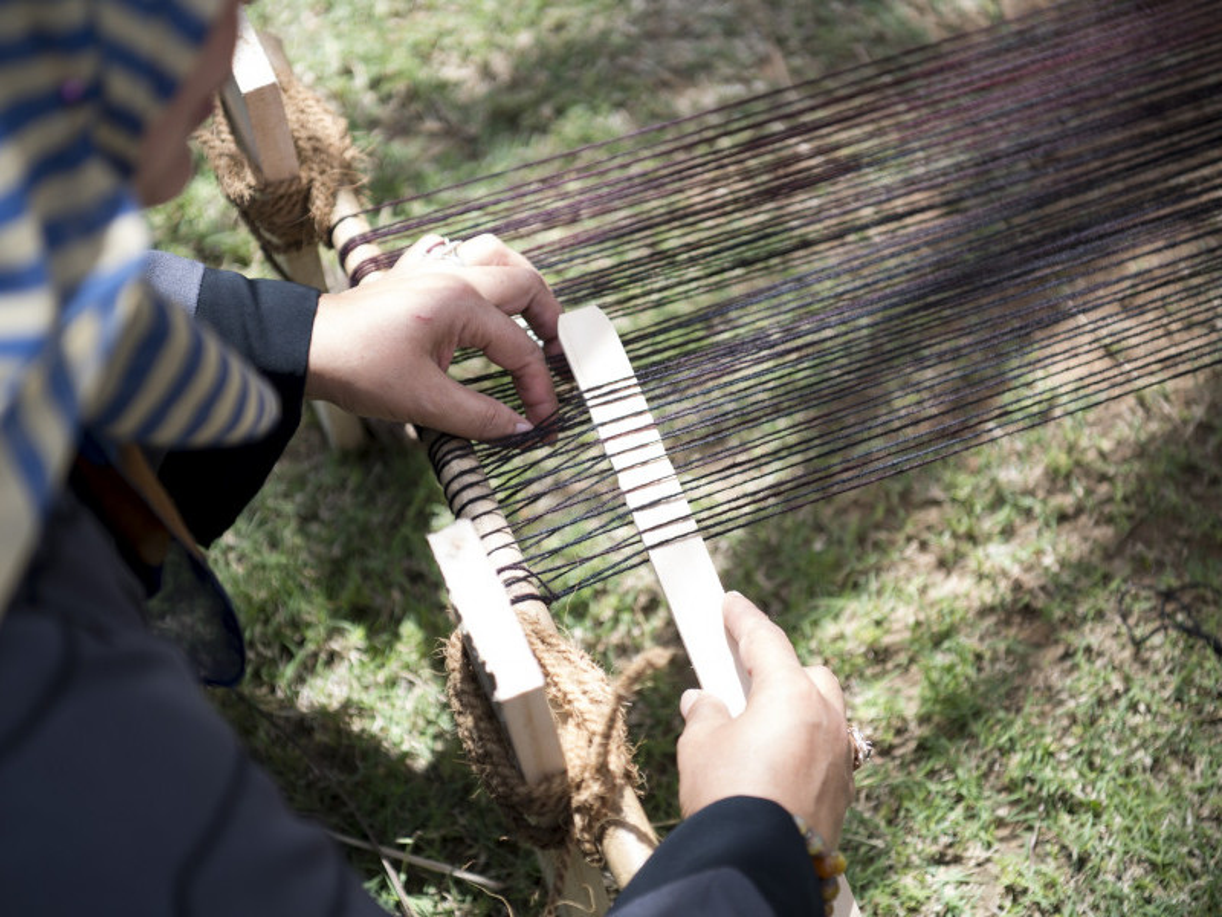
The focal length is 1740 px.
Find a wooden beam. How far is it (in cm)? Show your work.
Position in the image: (654, 499)
Opposite edges: (578, 309), (740, 712)
Span in pixels = √((740 - 578)² + (712 - 309)²) = 434 px
True span ≈ 27.9 cm
Depth = focal length · true span / span in pixels = 1740 · 27.9 / 434 = 111.9 cm
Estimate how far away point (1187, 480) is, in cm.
151.5
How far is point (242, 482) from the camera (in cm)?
112.8
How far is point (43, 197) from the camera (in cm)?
71.9
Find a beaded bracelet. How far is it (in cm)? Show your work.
Position in the image: (822, 859)
Opposite edges: (799, 815), (839, 893)
Span in pixels = √((839 - 799)² + (893 - 815)²) = 88 px
True span ≈ 4.7 cm
Depth = focal length · true span / span in pixels = 1740 · 4.7 / 88 = 92.9 cm
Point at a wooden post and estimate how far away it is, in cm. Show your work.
Position in the image: (503, 558)
Opposite edges: (338, 197), (637, 864)
Span in pixels = √((637 - 338)² + (864 - 197)²) = 731 px
True span ≈ 45.3 cm
Depth = focal length · true span / span in pixels = 1740 · 45.3 / 731 = 107.8 cm
